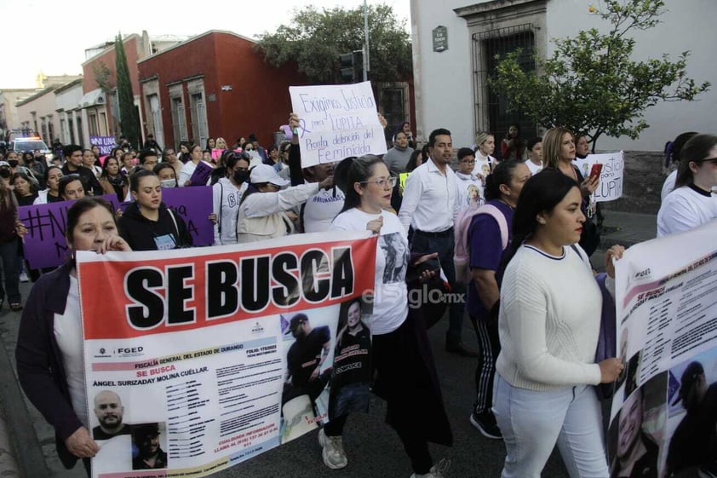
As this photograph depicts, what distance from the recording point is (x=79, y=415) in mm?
2508

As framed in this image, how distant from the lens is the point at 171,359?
8.16 feet

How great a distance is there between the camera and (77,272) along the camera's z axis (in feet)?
7.65

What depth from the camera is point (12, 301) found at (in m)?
7.70

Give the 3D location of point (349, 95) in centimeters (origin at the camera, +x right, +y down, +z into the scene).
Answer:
(-8, -129, 567)

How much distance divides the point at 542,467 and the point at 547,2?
39.7 ft

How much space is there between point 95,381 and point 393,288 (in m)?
1.56

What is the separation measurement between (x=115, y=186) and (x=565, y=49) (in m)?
7.20

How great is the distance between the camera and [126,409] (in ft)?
7.92

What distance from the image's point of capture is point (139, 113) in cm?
3359

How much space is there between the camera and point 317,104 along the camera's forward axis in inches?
214

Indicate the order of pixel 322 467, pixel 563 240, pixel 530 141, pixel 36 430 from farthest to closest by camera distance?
pixel 530 141 → pixel 36 430 → pixel 322 467 → pixel 563 240

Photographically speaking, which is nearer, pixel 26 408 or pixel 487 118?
pixel 26 408

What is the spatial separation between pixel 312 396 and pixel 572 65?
8396 millimetres

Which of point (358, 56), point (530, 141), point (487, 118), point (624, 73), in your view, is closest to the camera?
point (530, 141)

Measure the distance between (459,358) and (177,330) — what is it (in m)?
3.27

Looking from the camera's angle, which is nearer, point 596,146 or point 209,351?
point 209,351

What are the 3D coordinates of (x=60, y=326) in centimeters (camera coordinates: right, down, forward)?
(-113, 33, 240)

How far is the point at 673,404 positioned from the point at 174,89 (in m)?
28.6

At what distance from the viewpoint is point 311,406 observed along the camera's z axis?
2988 mm

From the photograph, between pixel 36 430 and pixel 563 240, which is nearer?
pixel 563 240

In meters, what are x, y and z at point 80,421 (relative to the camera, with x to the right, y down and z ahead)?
(-1.08, 0.70, 2.44)

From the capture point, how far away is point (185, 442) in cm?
253
